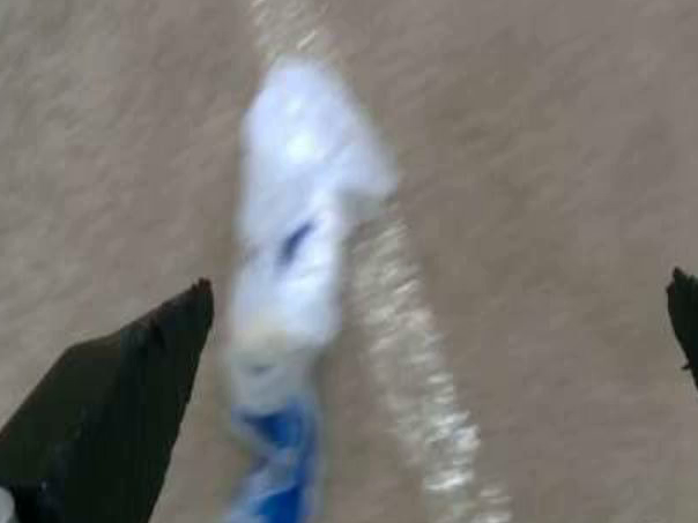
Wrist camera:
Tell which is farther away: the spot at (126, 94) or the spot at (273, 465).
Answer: spot at (126, 94)
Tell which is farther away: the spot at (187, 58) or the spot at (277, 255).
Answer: spot at (187, 58)
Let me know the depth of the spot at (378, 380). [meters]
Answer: 0.310
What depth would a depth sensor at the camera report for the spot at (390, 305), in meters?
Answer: 0.320
